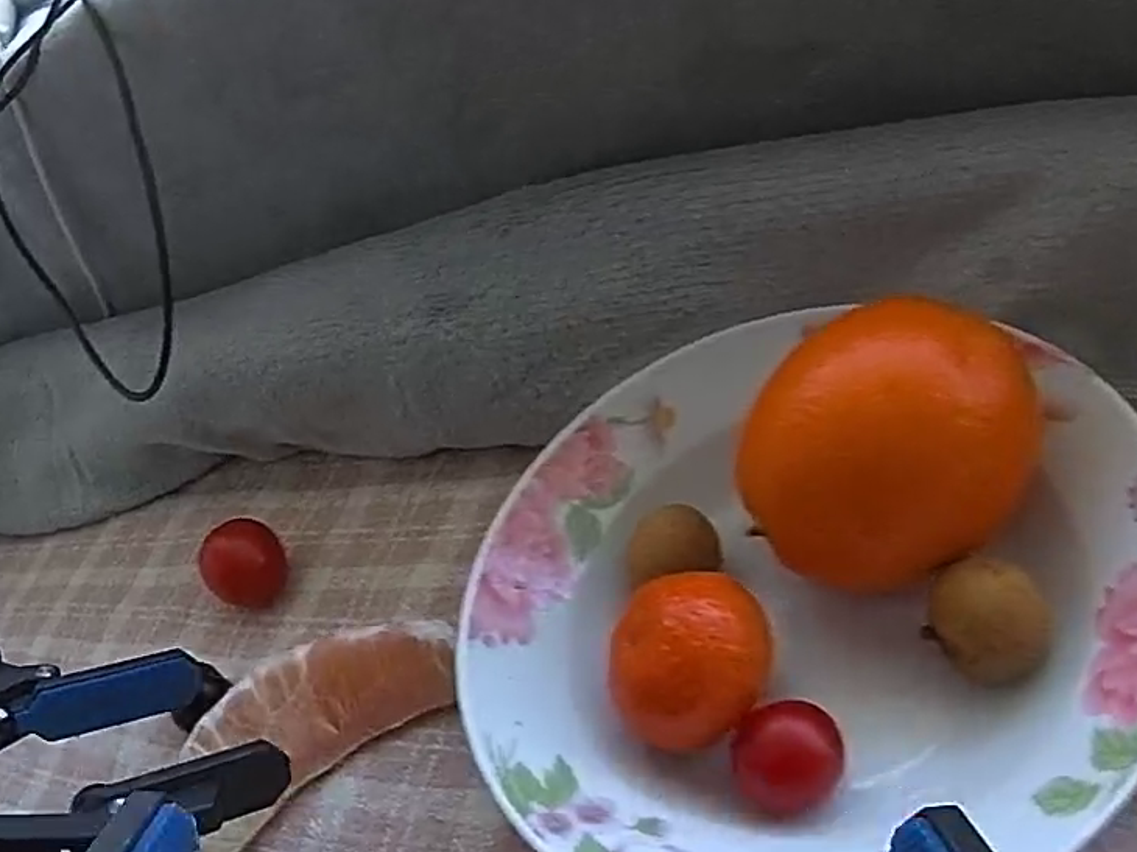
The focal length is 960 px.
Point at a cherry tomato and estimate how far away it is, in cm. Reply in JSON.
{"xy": [792, 759], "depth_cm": 19.5}
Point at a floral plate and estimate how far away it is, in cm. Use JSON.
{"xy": [1042, 759], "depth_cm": 17.4}
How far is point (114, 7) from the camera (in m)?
0.277
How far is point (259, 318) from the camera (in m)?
0.329
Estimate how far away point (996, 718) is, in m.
0.194
